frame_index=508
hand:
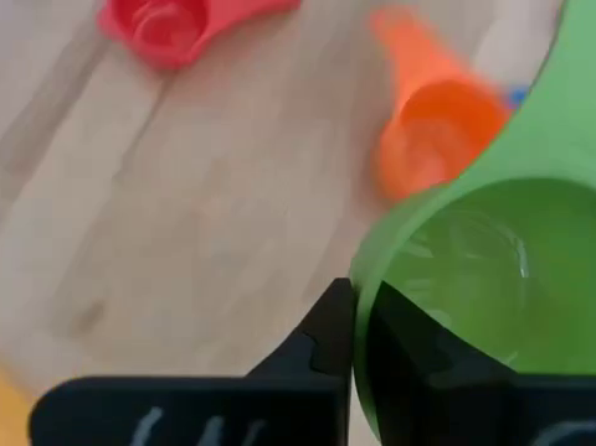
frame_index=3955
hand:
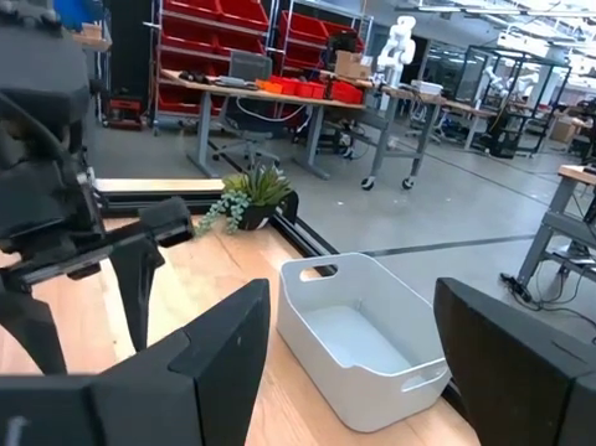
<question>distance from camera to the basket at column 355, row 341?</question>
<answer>Approx. 483 mm.</answer>
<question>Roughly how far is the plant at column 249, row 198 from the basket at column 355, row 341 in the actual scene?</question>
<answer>Approx. 305 mm.</answer>
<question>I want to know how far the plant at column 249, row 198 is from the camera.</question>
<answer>Approx. 672 mm.</answer>
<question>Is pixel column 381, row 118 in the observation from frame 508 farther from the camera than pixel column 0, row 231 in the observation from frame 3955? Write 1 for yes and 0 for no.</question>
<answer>1</answer>
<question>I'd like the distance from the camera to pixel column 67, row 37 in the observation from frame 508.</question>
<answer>Approx. 263 mm.</answer>
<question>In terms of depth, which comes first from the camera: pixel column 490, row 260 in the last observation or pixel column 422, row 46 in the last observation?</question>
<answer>Pixel column 490, row 260 in the last observation.</answer>
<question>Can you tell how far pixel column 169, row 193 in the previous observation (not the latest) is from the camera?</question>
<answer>Approx. 259 mm.</answer>
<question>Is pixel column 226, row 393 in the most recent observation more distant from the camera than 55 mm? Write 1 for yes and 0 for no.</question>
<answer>1</answer>
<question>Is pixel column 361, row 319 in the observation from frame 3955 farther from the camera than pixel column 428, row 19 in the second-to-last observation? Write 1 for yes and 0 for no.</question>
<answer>1</answer>
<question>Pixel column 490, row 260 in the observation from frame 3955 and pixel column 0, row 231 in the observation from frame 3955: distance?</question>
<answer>Approx. 2996 mm.</answer>
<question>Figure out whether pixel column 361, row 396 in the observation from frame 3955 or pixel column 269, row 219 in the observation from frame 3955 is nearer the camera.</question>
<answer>Pixel column 361, row 396 in the observation from frame 3955.</answer>
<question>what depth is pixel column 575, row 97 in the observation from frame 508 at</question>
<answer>Approx. 96 mm.</answer>
